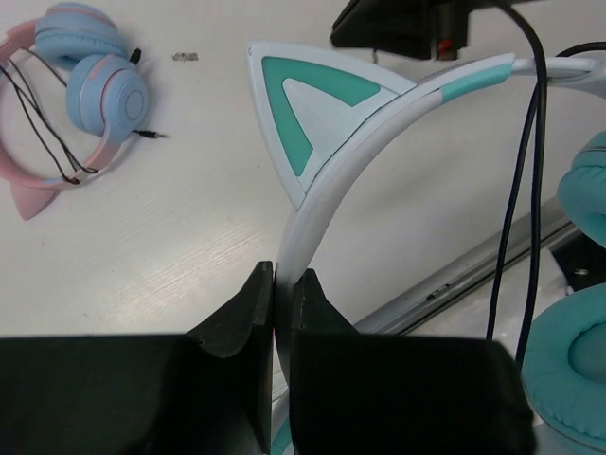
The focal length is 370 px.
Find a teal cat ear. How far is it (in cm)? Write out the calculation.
Position in the image: (314, 95)
Edges: (250, 45), (347, 138)
Size in pixels = sqrt((347 - 250)^2 + (138 - 45)^2) = 134 px
True size: about 4.0 cm
Depth = focal length * true size / size in pixels = 370 * 4.0 / 134 = 11.0 cm
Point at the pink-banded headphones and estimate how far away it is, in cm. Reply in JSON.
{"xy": [77, 38], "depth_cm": 37.5}
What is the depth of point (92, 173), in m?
0.409
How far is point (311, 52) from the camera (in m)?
0.111
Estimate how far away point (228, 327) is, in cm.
8.3
